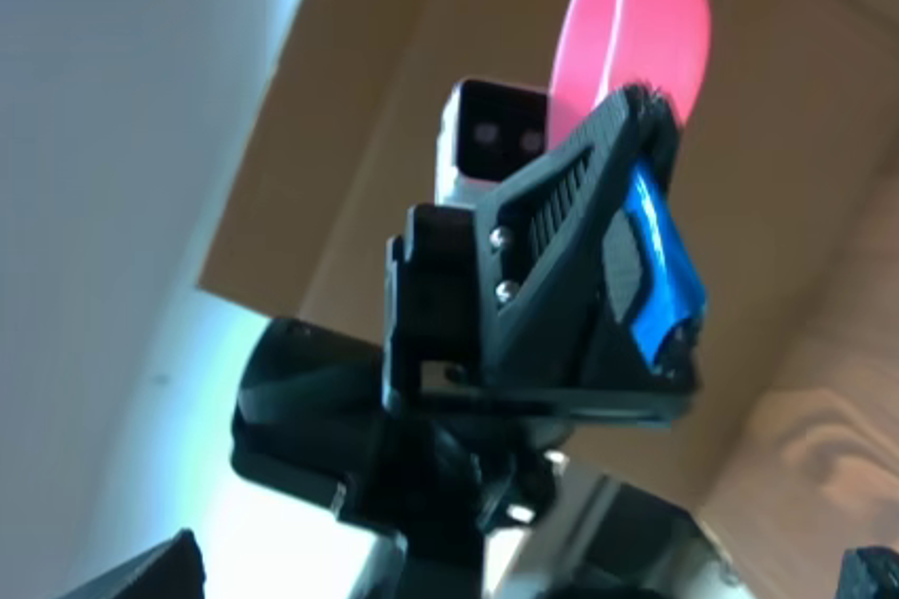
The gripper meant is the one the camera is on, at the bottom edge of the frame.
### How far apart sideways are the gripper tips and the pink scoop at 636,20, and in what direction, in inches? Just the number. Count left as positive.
-1.1

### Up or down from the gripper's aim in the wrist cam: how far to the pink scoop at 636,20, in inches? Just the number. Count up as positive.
+2.8

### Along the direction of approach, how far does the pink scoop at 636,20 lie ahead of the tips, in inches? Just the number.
5.1

